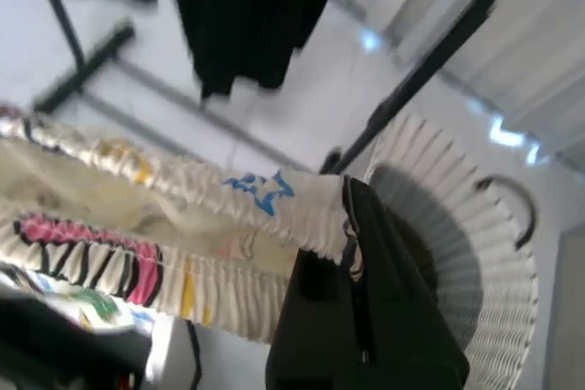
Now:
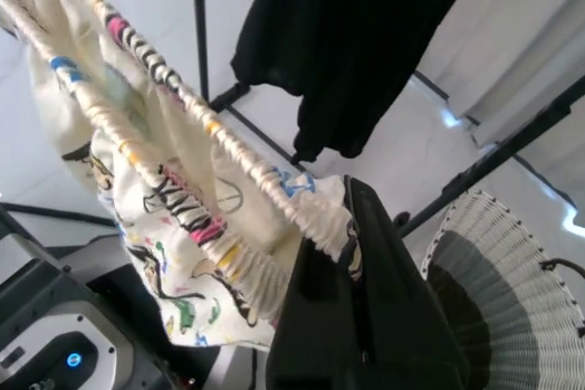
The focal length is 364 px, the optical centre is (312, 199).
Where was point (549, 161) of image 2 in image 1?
[474, 69]
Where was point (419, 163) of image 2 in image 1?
[344, 93]
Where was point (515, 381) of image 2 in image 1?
[461, 300]
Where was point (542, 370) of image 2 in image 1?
[485, 286]
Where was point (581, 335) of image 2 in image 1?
[518, 248]
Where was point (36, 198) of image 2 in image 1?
out of view
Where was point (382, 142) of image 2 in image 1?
[301, 75]
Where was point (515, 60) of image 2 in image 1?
out of view
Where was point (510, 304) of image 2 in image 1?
[450, 228]
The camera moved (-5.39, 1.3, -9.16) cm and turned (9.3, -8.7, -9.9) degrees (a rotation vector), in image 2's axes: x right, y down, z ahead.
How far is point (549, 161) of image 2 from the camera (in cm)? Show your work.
Same point in image 1: (474, 69)
Lens distortion: small
Without the rotation = (474, 69) rotated by (-9.3, 8.7, 9.9) degrees = (554, 160)
Shift in x = 554 - 549 = 5 px, too small to triangulate
Estimated depth ≈ 136.0 cm
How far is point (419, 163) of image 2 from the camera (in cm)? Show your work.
Same point in image 1: (344, 93)
Lens distortion: small
Without the rotation = (344, 93) rotated by (-9.3, 8.7, 9.9) degrees = (412, 164)
Shift in x = 412 - 419 = -7 px, too small to triangulate
Estimated depth ≈ 133.2 cm
